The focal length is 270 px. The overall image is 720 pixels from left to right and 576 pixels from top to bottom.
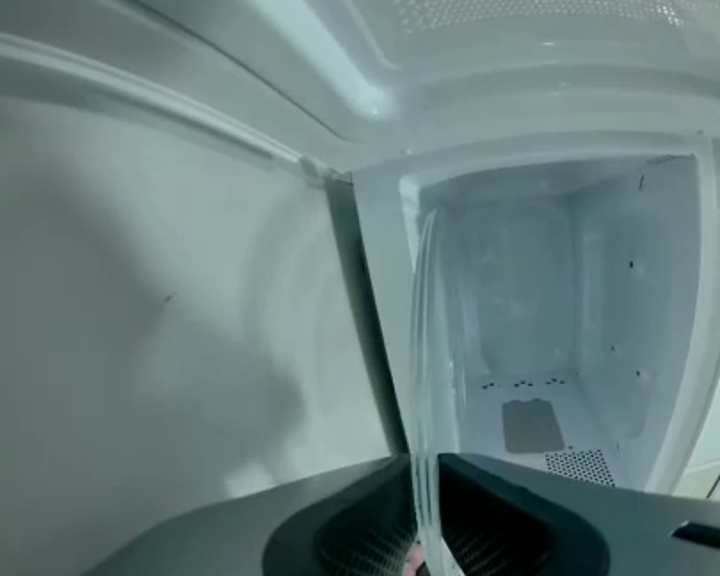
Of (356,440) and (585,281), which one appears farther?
(585,281)

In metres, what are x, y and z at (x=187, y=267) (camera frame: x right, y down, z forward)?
(-0.061, -0.008, 0.092)

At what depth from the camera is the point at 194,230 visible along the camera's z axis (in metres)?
0.10

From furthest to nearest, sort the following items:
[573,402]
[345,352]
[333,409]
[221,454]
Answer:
[573,402] > [345,352] > [333,409] > [221,454]

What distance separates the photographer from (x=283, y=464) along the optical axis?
0.11 m

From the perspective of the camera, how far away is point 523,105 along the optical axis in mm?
86

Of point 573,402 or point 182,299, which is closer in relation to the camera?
point 182,299

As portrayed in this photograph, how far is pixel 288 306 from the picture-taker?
0.449 feet

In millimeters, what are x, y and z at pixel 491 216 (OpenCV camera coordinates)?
(181, -107, 347)

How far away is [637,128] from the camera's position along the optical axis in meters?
0.08

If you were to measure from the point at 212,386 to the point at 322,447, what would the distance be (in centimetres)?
7.9

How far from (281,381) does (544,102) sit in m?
0.17

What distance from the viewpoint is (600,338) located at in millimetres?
252

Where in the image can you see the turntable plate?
[424,370]

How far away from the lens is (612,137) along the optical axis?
0.300 feet

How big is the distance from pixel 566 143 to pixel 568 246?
0.28 metres

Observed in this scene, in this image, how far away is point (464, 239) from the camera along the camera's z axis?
37.1cm

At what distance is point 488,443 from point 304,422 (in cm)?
23.5
